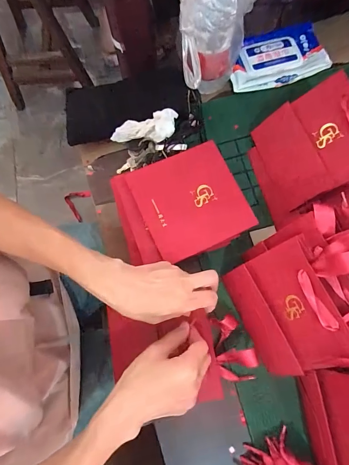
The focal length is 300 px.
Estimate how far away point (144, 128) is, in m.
0.44
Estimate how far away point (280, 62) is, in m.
0.49
